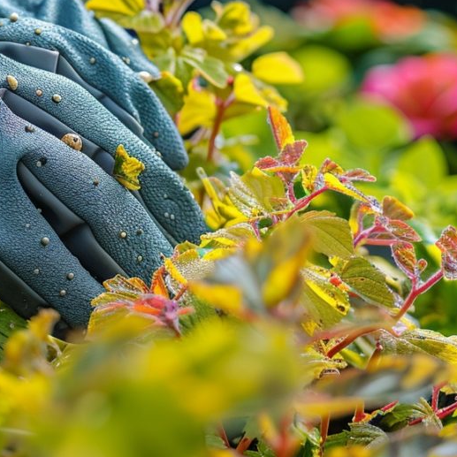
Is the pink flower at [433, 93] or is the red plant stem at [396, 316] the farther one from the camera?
The pink flower.
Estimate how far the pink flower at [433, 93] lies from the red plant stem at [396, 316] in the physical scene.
14.2 inches.
